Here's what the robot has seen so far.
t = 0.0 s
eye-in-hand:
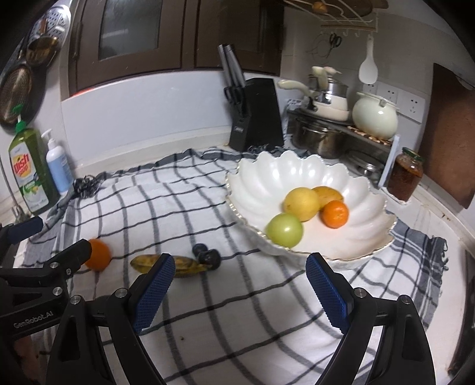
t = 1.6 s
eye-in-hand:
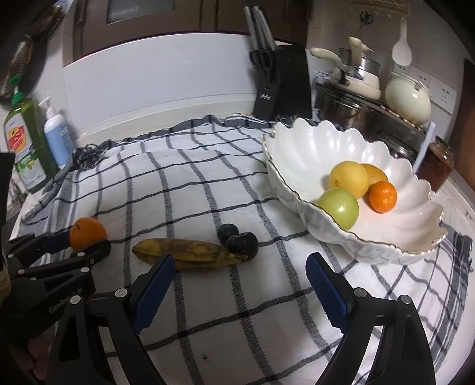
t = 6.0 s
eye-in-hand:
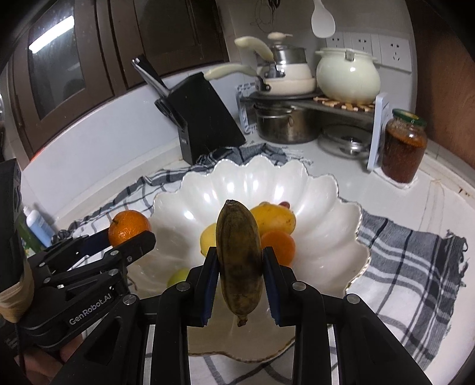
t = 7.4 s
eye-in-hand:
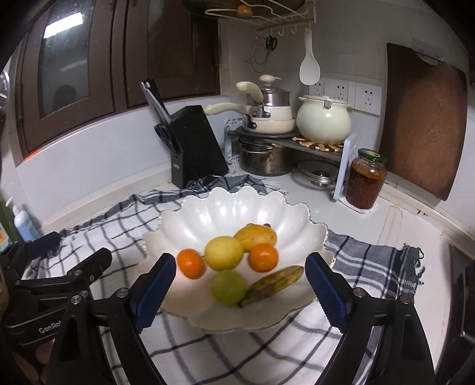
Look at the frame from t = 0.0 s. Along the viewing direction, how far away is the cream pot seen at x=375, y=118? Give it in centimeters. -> 37.5
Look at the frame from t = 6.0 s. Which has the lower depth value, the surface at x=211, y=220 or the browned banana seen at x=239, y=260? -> browned banana seen at x=239, y=260
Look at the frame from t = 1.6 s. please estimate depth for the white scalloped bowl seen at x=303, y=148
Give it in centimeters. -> 28.3
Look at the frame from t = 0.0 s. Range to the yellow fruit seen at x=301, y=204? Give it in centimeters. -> 26.3
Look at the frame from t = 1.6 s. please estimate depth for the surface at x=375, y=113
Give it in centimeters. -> 39.5
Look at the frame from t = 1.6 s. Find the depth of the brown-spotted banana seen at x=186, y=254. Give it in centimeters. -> 14.5
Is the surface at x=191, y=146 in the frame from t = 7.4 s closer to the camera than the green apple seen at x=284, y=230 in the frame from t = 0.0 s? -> No.
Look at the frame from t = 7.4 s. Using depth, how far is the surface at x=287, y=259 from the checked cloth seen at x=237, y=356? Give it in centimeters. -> 17.5
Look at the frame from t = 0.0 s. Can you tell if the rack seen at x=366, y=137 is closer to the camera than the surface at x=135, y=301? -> No.
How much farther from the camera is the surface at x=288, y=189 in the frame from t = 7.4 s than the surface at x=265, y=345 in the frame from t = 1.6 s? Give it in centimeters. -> 40.1
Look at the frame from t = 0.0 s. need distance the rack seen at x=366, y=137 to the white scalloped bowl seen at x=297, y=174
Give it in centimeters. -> 26.6
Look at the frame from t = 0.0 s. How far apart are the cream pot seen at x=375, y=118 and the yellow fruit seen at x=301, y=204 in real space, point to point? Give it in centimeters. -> 40.1
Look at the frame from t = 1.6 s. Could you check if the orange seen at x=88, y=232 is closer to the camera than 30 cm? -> Yes.
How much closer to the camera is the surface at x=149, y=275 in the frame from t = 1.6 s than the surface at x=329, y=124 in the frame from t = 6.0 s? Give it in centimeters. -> 34.5
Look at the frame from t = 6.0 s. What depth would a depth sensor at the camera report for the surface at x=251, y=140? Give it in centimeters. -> 52.8
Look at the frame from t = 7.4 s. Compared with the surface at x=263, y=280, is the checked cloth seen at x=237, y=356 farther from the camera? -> No.
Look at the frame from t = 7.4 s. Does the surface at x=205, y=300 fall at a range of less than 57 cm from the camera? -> Yes.
